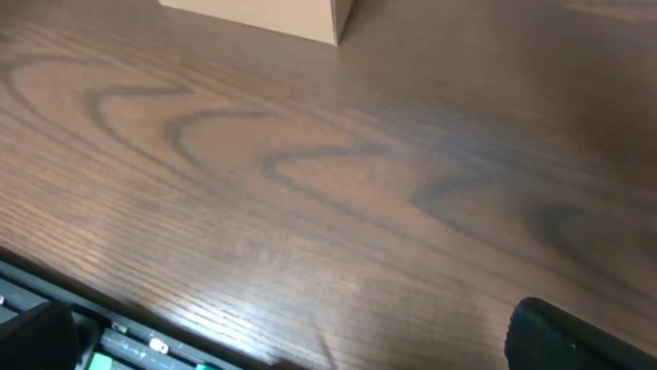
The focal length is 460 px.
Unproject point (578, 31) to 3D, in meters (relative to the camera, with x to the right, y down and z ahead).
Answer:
(0.222, -0.137, 0.422)

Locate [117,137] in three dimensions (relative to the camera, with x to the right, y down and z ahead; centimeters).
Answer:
(-20.3, -4.5, 42.2)

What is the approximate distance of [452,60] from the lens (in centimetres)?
42.2

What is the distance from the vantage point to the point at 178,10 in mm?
452

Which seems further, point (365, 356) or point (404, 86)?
point (404, 86)

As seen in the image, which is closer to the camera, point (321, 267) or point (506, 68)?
point (321, 267)

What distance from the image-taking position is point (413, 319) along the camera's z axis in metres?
0.37

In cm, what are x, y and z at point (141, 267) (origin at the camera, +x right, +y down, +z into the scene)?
(-16.4, 7.2, 39.1)

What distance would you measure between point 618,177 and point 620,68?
0.322 feet

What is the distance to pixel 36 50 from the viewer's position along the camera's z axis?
45.1cm

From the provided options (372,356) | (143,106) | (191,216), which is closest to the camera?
(372,356)

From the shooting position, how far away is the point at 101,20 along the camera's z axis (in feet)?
1.49

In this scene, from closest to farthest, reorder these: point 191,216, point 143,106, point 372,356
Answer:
point 372,356, point 191,216, point 143,106

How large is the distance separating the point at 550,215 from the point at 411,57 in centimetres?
17.9

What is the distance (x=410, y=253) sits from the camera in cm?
38.3

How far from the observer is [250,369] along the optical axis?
36.7cm

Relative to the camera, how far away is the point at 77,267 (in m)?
0.39

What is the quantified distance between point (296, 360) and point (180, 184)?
0.18 meters

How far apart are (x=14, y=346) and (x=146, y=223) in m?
0.34

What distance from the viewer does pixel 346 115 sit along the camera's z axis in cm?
41.5

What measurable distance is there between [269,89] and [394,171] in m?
0.14

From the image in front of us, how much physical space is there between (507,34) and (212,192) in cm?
30.3
